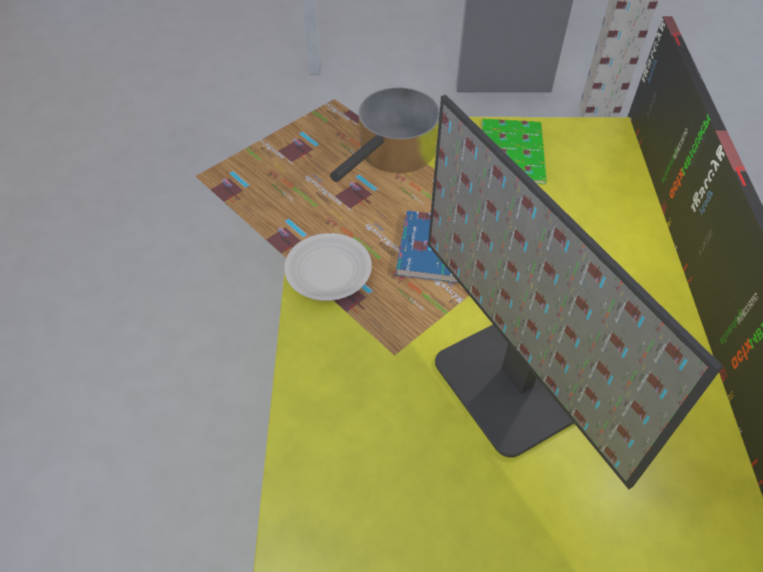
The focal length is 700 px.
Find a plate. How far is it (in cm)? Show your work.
Location: (327, 266)
Opposite edges: (284, 266), (371, 266)
Size in the image = 371 - 284 = 87 px
Real size: about 16.1 cm
Distance = focal length * real size / size in the image = 700 * 16.1 / 87 = 129.5 cm
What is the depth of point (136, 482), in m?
1.706
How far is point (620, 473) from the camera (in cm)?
94.1
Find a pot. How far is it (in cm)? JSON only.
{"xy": [396, 122], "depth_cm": 156.9}
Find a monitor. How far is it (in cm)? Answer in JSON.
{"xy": [552, 316], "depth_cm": 93.4}
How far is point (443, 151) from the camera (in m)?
1.021
